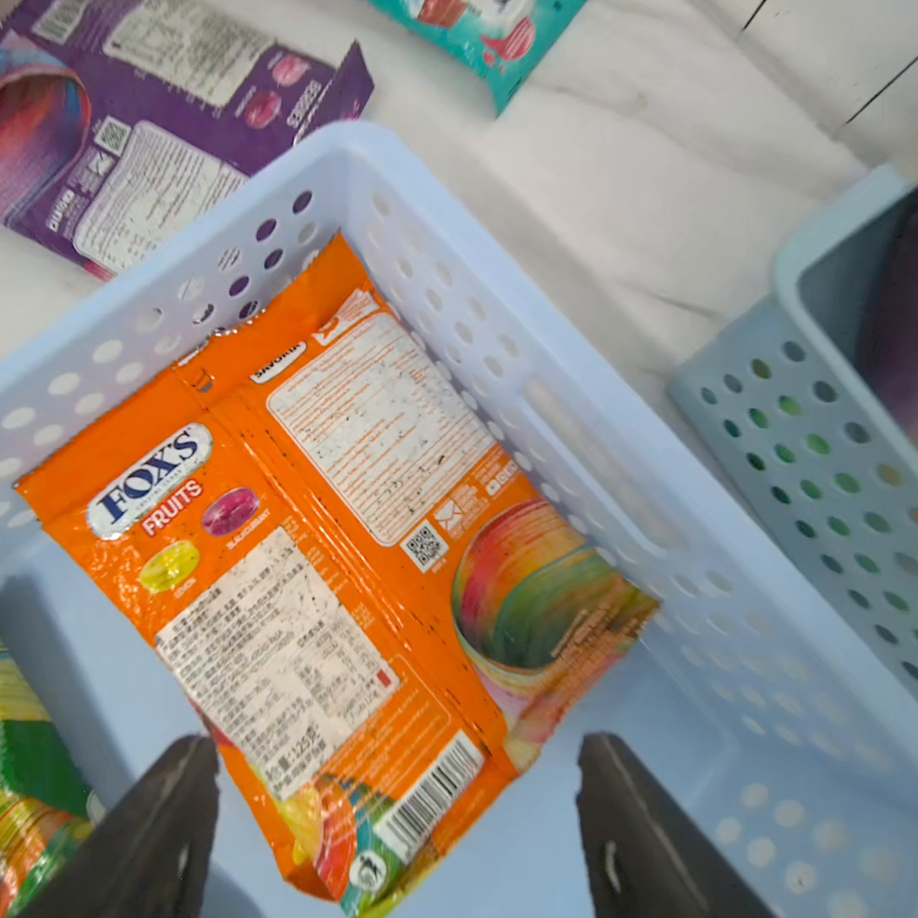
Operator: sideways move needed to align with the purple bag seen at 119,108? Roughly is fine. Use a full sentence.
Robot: Taken left-right from the claw, the purple bag seen at 119,108 is located 12 cm to the left.
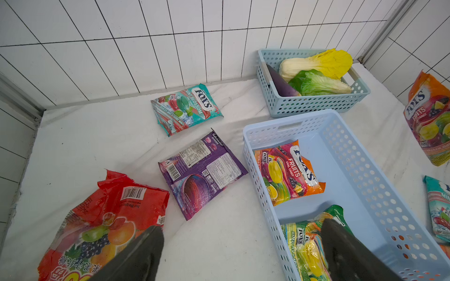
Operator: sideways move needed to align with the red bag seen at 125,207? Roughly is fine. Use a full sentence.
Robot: Taken left-right from the claw, the red bag seen at 125,207 is located 18 cm to the left.
